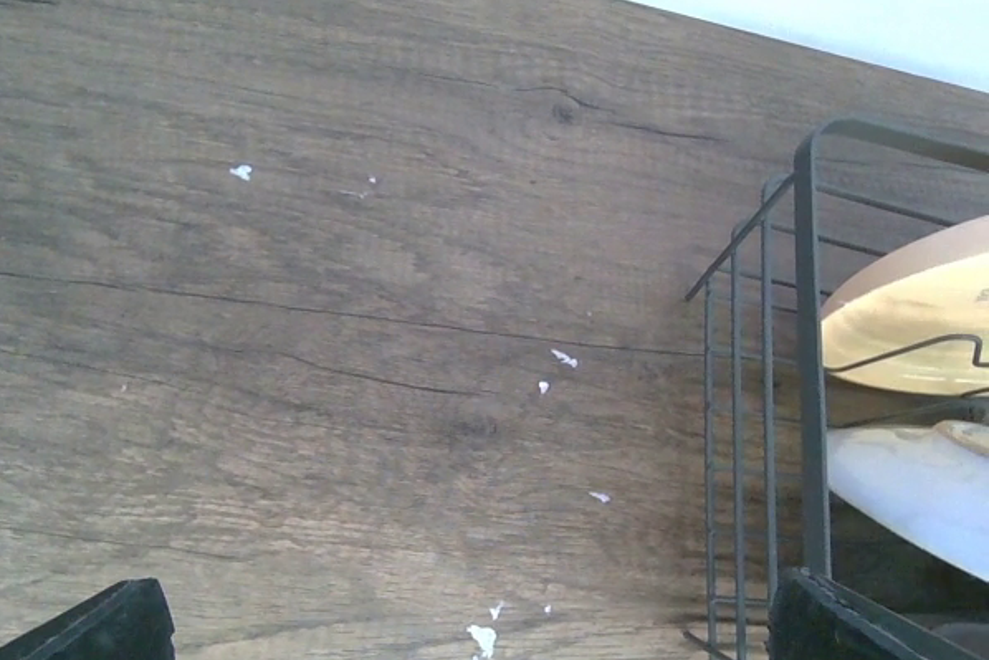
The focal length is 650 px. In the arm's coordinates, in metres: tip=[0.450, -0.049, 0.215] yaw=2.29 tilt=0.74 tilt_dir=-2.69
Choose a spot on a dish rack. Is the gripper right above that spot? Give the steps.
Dish rack: pixel (804, 391)
Spot straight below the gripper: (365, 582)
Offset right in the picture ≈ 0.145 m
Offset up in the picture ≈ 0.065 m
Picture right, in the arm's axes = (cos(yaw), sin(yaw)) = (cos(2.29), sin(2.29)) = (-0.659, 0.752)
Picture up, in the arm's axes = (-sin(yaw), cos(yaw)) = (-0.752, -0.659)
Move = offset right × picture right + offset up × picture up = 0.145 × (-0.659, 0.752) + 0.065 × (-0.752, -0.659) = (-0.144, 0.066) m
New position = tip + move = (0.450, -0.049) + (-0.144, 0.066) = (0.306, 0.017) m
Distance to move = √((-0.144)² + 0.066²) = 0.158 m
Lined up (within 0.02 m)? 0.158 ≥ 0.02, so no
